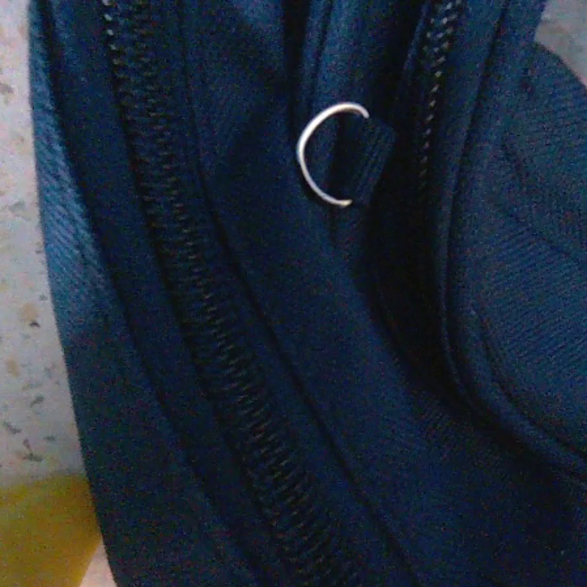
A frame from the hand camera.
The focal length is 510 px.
Within 0.61 inches, is the end effector aimed at the backpack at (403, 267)?
A) Yes B) No
B) No

If I'm looking through this camera, how far away is the backpack?
A) 16.8 inches B) 8.0 inches C) 3.8 inches
C) 3.8 inches

